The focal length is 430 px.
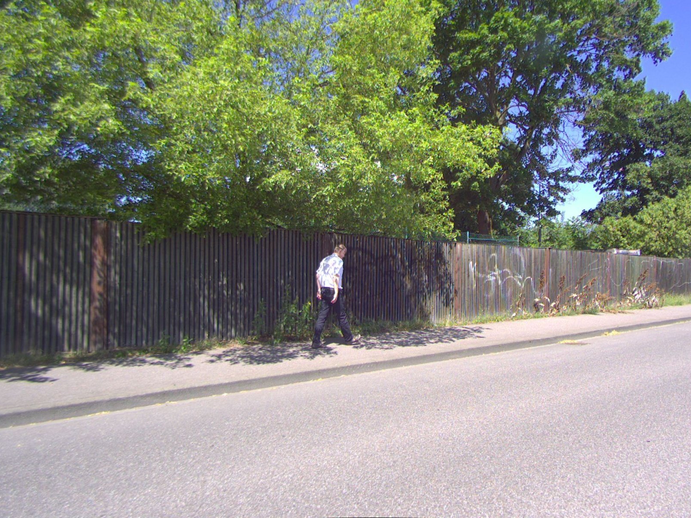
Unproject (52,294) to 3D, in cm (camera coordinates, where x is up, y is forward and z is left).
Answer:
(-51, 662, 432)

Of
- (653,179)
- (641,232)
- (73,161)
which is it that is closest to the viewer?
(73,161)

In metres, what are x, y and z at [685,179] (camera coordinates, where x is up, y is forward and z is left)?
(5.32, 28.05, -23.68)

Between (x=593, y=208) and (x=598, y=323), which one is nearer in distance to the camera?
(x=598, y=323)

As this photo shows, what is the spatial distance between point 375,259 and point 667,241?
1051 inches

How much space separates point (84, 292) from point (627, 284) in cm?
1805

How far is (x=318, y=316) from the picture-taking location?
7.47m

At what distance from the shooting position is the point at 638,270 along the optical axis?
15990 mm

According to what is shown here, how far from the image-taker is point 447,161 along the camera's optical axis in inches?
275

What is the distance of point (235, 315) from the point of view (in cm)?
801

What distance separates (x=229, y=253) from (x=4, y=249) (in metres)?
3.13

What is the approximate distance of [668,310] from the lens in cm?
1390

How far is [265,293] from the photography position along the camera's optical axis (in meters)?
8.29

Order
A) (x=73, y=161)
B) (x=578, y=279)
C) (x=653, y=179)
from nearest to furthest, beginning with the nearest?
(x=73, y=161), (x=578, y=279), (x=653, y=179)

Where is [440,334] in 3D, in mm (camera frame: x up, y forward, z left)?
(-1493, 8576, -1943)

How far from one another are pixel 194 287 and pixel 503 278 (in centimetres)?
856

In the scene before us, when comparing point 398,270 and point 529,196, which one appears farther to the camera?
point 529,196

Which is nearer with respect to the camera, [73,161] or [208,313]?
[208,313]

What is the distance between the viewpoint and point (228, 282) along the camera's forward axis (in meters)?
7.95

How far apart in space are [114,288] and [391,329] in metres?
5.23

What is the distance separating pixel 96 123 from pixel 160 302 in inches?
128

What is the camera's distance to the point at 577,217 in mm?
34804

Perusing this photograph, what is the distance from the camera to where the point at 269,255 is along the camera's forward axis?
839cm
